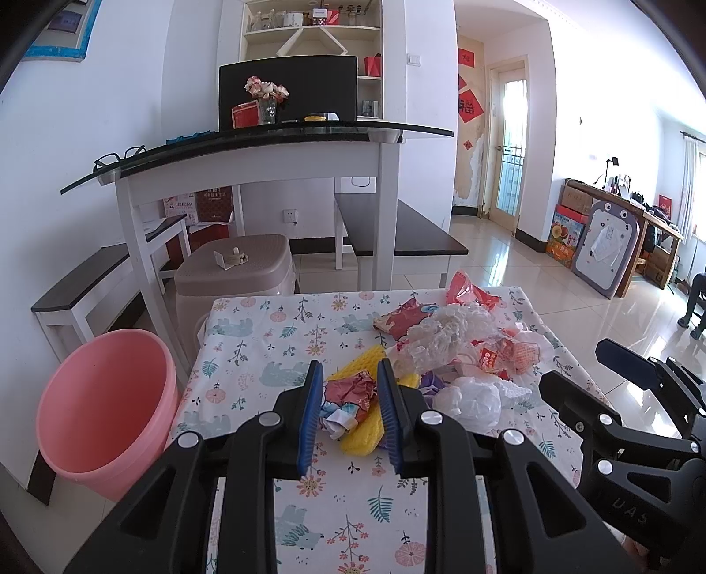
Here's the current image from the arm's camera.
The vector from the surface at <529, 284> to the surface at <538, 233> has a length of 86 centimeters.
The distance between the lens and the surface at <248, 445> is 6 centimeters.
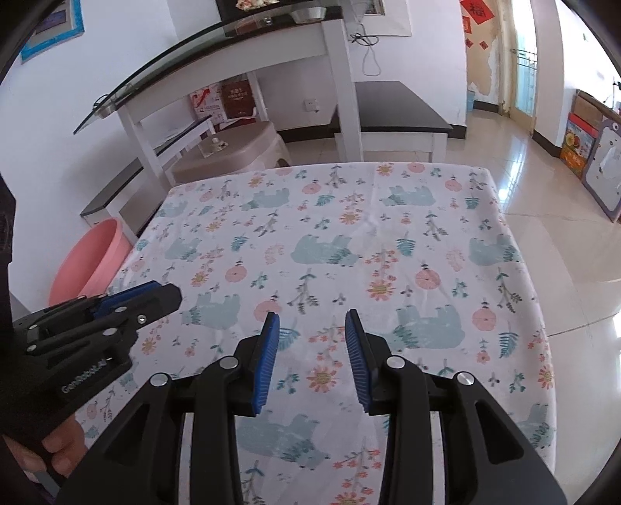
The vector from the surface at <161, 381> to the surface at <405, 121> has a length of 66 centimeters.
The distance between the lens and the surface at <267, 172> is 33 centimeters.
